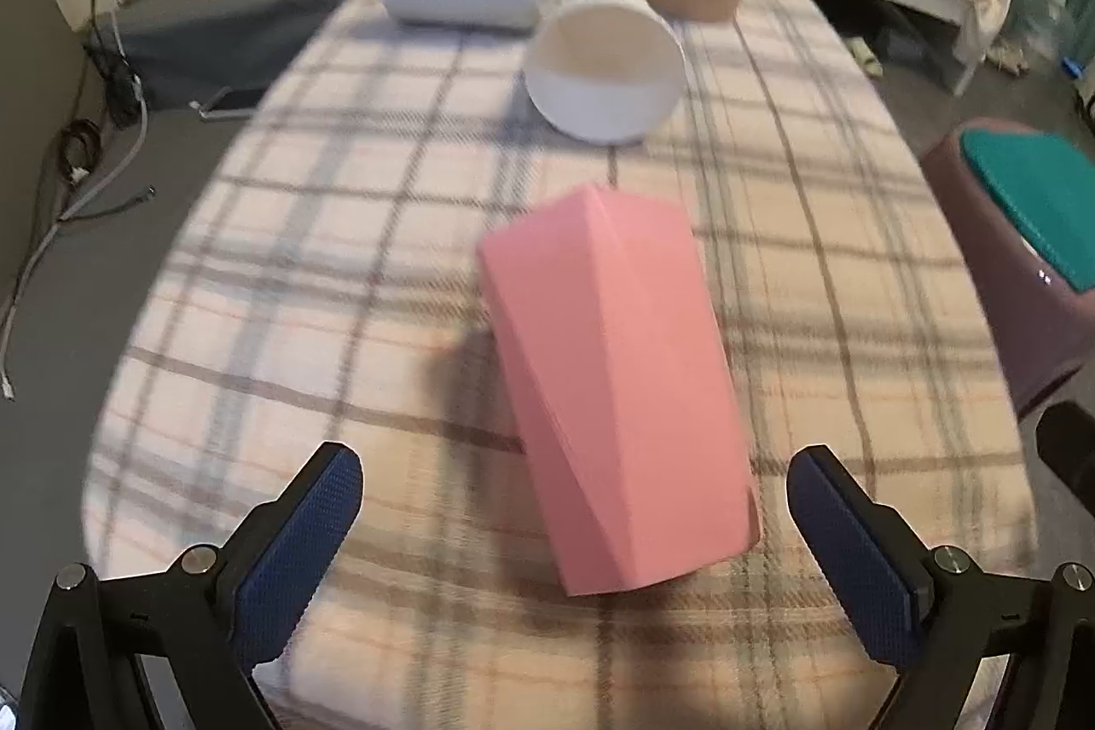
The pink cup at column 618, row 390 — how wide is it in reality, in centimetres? I'd put it at 5.6 cm.
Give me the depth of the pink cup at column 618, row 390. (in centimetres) Estimated at 11.8 cm.
